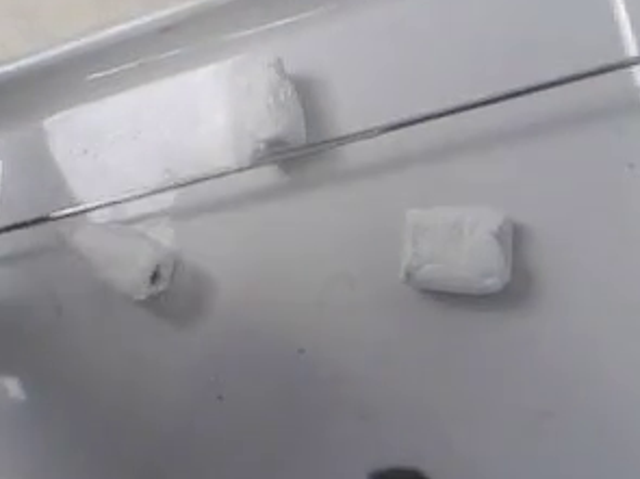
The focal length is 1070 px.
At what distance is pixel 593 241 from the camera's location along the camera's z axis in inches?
11.02

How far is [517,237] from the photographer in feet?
0.937

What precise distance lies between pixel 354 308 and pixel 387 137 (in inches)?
1.90

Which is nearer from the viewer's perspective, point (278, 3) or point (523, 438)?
point (523, 438)

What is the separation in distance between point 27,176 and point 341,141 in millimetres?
102

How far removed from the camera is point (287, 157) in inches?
12.09

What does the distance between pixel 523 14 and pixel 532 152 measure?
38 millimetres

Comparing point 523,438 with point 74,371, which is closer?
point 523,438

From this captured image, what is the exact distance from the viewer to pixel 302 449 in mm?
289

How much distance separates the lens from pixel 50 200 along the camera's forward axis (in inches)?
12.85

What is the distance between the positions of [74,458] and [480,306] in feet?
0.409

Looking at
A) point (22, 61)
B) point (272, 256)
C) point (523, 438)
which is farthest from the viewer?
point (22, 61)

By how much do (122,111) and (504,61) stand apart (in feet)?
0.371

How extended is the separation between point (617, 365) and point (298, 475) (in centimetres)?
8.6

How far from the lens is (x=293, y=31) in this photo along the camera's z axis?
314 mm

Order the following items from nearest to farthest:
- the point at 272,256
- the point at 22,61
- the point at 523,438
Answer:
the point at 523,438 < the point at 272,256 < the point at 22,61

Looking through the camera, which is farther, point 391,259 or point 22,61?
point 22,61

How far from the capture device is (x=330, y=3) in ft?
1.024

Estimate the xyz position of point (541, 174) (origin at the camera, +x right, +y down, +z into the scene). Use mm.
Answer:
(56, -17, 287)

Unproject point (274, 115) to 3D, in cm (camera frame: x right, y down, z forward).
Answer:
(-1.3, -3.6, 31.0)

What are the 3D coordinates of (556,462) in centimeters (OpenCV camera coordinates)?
(5.8, 5.5, 27.2)

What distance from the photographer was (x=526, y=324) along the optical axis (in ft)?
0.919

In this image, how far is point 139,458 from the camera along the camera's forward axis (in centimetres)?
30.2
